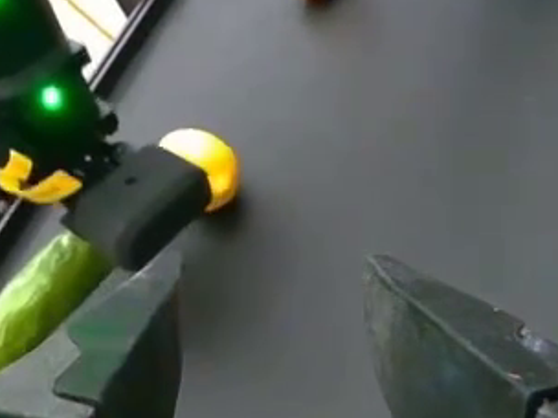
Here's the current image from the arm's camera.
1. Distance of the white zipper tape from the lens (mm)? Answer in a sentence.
No white zipper tape in view, so I can't say.
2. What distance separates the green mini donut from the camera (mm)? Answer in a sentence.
I don't see any green mini donut in this image.
3. Looking at this photo, what's the depth of the point at (524,354) (mm)? Tell me briefly.
72 millimetres from the camera.
4. Can you see a cucumber?
yes
